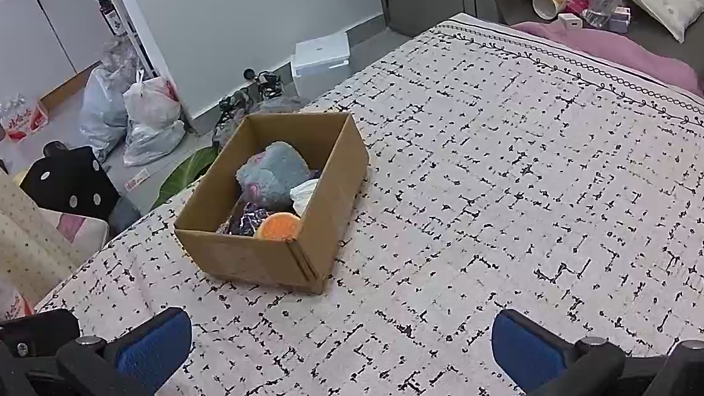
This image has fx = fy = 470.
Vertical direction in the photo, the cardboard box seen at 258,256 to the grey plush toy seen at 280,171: up.
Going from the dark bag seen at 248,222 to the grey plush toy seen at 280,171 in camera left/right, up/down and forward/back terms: 35 mm to the right, 59 mm up and 12 mm forward.
